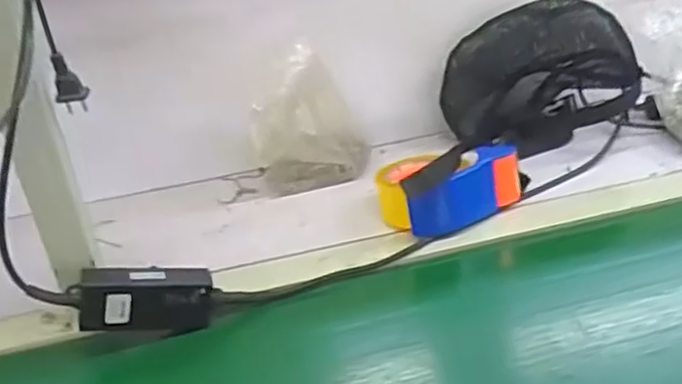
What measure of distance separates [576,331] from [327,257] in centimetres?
25.6

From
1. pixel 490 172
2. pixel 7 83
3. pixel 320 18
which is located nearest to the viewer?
pixel 7 83

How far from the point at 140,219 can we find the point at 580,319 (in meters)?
0.53

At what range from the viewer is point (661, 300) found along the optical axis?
61.8 centimetres

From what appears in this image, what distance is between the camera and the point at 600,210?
0.78 meters

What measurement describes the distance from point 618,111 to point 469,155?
25.2 cm

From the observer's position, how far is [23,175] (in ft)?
1.86

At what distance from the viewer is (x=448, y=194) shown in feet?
2.39

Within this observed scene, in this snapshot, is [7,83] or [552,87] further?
[552,87]

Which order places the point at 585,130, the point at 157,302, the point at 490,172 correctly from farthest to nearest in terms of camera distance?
the point at 585,130 → the point at 490,172 → the point at 157,302

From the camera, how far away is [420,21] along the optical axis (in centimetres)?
116.4

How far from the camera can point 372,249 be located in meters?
0.71

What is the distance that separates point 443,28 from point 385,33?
0.11 metres

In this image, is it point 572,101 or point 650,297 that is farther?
point 572,101

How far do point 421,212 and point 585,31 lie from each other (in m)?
0.35

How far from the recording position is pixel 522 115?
3.164ft

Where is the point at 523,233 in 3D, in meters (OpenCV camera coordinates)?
(0.206, 0.047, 0.761)

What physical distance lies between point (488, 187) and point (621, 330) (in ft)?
0.69

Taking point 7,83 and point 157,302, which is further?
point 157,302

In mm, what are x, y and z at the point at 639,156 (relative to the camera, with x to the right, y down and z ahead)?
(370, -44, 838)

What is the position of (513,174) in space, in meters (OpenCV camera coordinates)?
(0.189, -0.019, 0.740)

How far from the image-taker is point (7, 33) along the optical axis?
1.785ft

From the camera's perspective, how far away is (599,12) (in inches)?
32.88
